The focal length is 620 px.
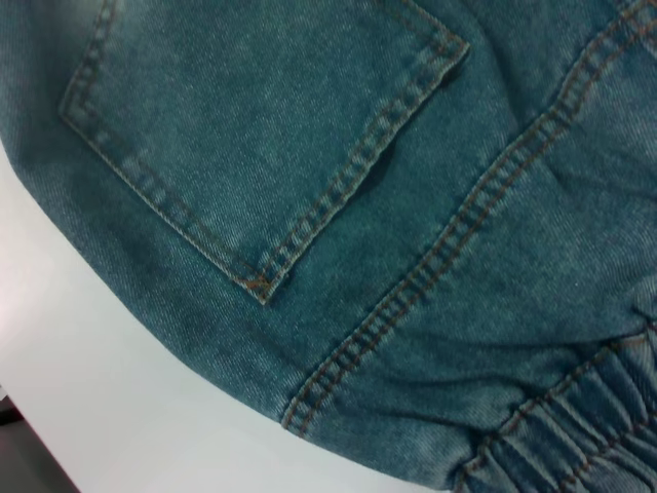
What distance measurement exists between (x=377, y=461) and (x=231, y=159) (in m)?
0.119

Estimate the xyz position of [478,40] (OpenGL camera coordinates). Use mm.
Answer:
(48, 69, -209)

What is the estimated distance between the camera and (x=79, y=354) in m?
0.245

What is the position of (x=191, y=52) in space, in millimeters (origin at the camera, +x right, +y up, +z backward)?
(-54, 74, -236)

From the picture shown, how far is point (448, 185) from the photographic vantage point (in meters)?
0.209

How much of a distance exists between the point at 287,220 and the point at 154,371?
0.078m

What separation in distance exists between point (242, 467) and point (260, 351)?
0.144 feet

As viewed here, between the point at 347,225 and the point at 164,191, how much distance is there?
7.2 cm

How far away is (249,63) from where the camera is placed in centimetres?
23.0

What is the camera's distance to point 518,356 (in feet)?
0.667

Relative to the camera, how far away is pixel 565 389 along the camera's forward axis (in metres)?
0.202

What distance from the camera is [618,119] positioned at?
191mm

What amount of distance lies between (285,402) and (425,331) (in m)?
0.055

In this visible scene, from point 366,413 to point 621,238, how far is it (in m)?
0.100

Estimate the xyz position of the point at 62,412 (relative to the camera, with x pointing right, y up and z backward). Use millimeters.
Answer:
(-107, -64, -246)

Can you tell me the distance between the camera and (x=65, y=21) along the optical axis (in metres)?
0.250

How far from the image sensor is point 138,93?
24.2 cm

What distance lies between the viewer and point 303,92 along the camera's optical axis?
22.4cm
